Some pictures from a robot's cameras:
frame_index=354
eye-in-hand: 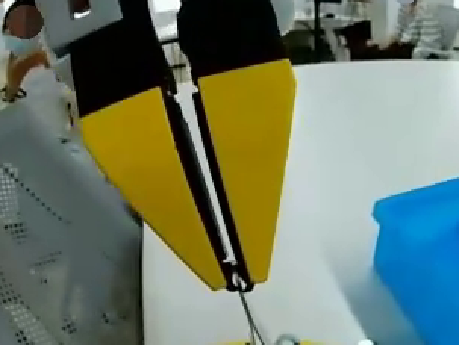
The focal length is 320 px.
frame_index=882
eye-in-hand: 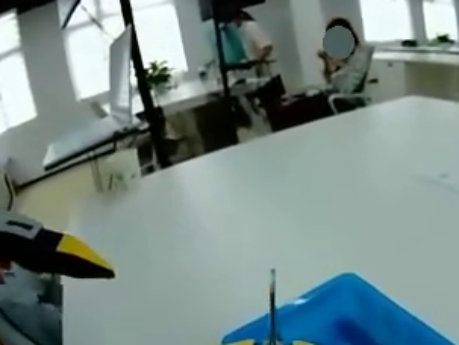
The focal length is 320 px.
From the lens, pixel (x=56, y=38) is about 3501 millimetres away.
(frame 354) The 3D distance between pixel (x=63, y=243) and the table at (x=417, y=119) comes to 466 millimetres.
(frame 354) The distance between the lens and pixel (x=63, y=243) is 200 millimetres.
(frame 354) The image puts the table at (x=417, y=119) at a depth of 411 millimetres.
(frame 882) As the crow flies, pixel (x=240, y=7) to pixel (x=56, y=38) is 3062 millimetres.
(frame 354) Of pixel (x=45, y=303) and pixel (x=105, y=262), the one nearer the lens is pixel (x=45, y=303).
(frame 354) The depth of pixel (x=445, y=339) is 125 millimetres.
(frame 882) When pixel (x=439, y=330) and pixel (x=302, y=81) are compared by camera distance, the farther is pixel (x=302, y=81).
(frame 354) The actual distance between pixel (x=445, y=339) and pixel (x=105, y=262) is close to 235 millimetres.
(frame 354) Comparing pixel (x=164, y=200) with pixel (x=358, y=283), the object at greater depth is pixel (x=358, y=283).
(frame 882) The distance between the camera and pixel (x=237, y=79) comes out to 2317 millimetres.
